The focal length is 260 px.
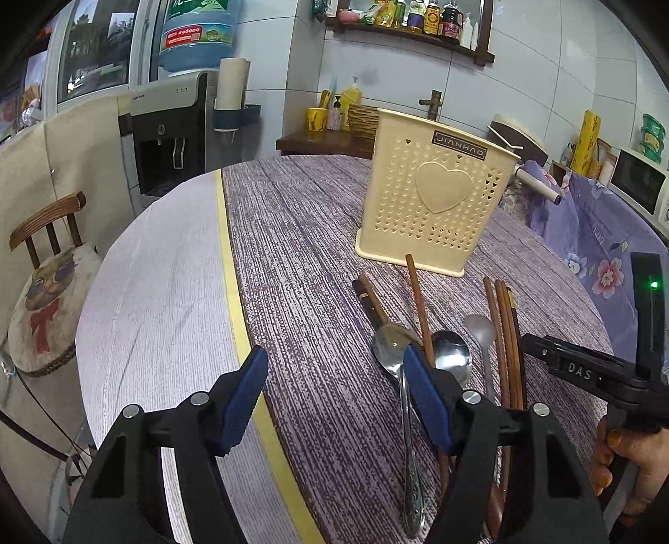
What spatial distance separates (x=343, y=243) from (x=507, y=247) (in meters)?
0.292

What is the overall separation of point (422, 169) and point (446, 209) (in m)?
0.048

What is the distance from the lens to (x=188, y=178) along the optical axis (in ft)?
2.178

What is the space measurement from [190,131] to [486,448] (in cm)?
82.3

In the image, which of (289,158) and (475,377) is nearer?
(475,377)

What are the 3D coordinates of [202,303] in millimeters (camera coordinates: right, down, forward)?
(-111, 19, 194)

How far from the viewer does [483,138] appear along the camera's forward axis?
943 mm

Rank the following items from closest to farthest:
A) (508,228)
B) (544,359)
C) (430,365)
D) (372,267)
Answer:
1. (430,365)
2. (544,359)
3. (372,267)
4. (508,228)

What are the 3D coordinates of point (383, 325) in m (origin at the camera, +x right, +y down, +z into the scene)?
(0.038, 0.035, 0.198)

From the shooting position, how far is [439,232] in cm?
24.2

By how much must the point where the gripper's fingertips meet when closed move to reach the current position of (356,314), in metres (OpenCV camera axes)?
(0.018, -0.007, 0.080)

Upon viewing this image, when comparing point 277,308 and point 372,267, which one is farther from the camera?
point 372,267

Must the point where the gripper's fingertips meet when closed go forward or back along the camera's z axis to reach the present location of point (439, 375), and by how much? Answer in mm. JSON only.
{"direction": "back", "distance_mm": 45}

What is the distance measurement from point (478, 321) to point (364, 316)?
0.113 m

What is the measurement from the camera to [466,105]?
869 mm

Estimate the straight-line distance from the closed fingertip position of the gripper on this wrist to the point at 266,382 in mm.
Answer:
59

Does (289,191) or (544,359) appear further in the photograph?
(289,191)

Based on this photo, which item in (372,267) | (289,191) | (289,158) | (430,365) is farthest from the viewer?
(289,158)

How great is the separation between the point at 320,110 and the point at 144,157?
70.8 cm

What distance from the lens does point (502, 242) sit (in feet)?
1.215

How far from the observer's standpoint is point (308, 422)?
5.42 inches

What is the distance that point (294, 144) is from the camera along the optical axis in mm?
750

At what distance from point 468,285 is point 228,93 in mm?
737

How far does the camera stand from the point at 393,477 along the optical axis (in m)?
0.114

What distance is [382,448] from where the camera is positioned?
0.422ft

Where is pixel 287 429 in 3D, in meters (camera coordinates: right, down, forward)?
(-0.028, 0.088, 0.132)

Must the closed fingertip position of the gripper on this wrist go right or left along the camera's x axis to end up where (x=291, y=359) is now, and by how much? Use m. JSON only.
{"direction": "left", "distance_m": 0.030}
